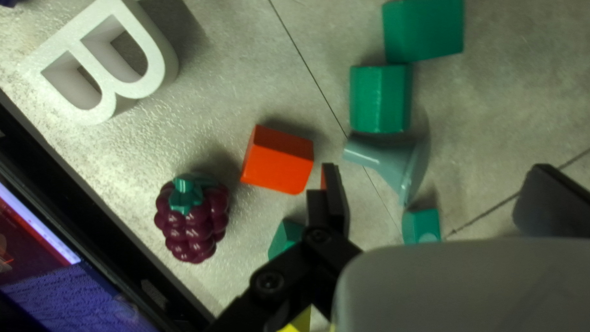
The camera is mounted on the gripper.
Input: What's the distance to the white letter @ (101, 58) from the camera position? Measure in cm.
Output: 17.4 cm
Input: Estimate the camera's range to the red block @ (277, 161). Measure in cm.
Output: 20.3 cm
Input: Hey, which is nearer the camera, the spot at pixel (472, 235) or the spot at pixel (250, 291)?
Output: the spot at pixel (250, 291)
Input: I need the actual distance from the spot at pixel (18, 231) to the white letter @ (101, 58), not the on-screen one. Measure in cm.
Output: 15.0 cm
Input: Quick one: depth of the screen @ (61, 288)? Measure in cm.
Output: 26.4 cm
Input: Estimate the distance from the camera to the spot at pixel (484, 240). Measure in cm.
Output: 8.3 cm
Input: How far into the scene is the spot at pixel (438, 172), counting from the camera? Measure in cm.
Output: 26.3 cm
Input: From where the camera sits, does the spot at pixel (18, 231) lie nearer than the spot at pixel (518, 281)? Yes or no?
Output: no
